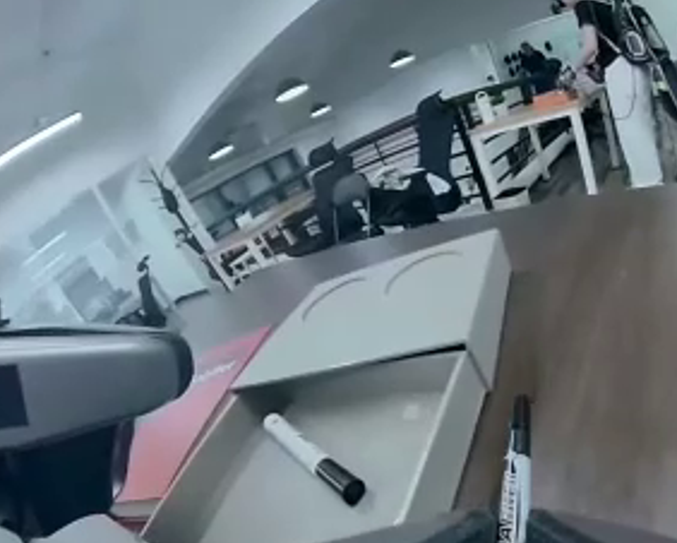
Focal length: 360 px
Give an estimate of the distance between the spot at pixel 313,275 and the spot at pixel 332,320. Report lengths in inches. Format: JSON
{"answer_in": 15.9}

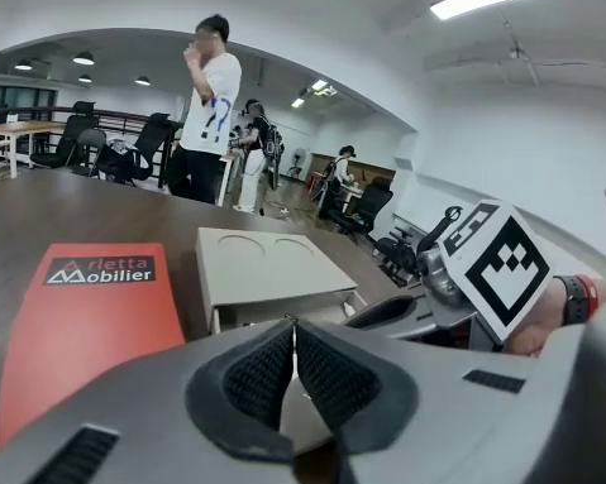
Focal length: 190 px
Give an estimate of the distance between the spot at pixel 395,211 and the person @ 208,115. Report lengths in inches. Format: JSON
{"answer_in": 111.7}

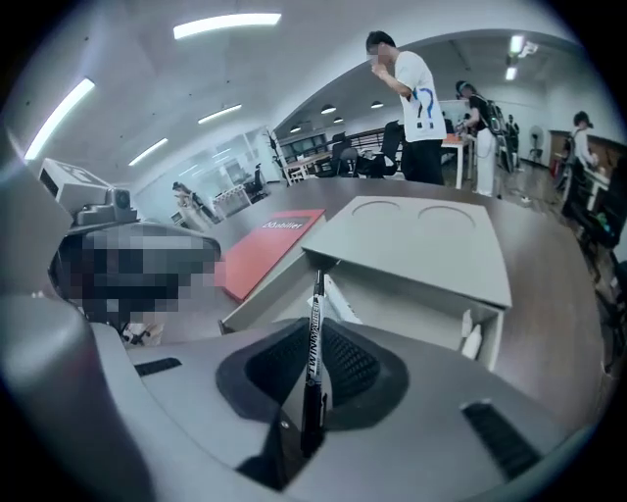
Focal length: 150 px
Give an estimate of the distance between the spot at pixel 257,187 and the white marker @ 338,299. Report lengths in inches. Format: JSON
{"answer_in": 209.3}

